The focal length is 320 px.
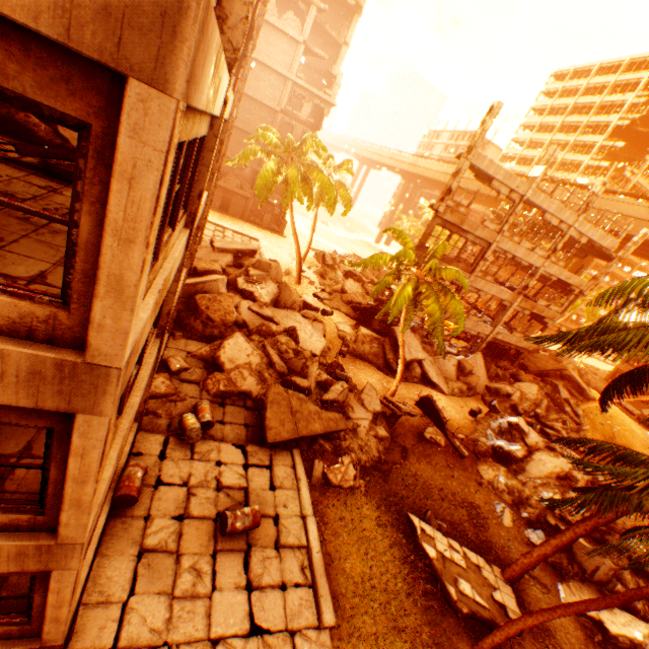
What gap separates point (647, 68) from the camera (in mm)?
50438

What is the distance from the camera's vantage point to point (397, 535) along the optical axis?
11.3m

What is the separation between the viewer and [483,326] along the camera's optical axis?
988 inches

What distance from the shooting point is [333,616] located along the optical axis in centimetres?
776

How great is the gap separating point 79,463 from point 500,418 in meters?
21.8

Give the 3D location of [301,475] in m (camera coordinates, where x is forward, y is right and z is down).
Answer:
(10.82, -0.76, 5.02)

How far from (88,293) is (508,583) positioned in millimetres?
14931

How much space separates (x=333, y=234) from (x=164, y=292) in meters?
72.9

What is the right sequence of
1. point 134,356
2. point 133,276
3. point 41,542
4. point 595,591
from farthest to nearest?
point 595,591, point 41,542, point 134,356, point 133,276

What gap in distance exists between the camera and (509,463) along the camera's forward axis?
677 inches

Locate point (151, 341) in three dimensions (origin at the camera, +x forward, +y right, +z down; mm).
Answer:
(7562, -4029, 390)

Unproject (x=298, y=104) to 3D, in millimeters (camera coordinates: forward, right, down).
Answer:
(42781, -3409, -28944)

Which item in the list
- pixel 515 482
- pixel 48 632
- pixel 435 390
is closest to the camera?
pixel 48 632

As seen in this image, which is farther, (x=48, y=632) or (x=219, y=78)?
(x=48, y=632)

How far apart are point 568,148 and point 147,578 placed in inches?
2960

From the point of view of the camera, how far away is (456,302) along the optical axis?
52.5 feet

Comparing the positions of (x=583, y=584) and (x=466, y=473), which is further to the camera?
(x=466, y=473)

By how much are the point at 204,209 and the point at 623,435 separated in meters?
39.4

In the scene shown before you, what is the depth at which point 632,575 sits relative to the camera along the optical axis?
43.7 feet

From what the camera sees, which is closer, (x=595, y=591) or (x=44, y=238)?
(x=44, y=238)

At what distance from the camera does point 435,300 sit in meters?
15.0

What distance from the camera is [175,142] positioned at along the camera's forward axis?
246 cm

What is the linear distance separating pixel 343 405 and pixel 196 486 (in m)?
7.68
